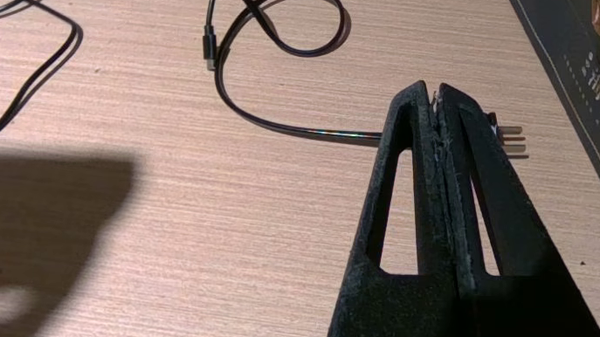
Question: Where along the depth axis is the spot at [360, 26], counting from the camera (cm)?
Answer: 40.3 centimetres, roughly.

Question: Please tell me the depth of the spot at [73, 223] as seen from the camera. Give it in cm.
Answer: The camera is 33.4 centimetres from the spot at [73, 223].

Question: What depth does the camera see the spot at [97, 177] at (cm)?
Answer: It's 34.9 centimetres away.

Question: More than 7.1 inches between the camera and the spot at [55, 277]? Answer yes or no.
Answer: Yes.

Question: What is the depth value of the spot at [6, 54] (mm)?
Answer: Around 412 millimetres.

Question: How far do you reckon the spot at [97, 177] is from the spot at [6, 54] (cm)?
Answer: Roughly 13.3 centimetres in a straight line.

